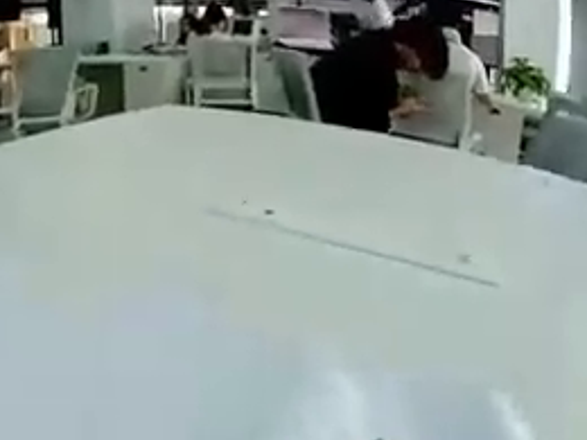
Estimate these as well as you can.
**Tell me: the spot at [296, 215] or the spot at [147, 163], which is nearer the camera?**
the spot at [296, 215]

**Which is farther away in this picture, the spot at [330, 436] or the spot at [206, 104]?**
the spot at [206, 104]

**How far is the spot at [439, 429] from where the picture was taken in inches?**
9 inches

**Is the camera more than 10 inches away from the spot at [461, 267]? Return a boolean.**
true

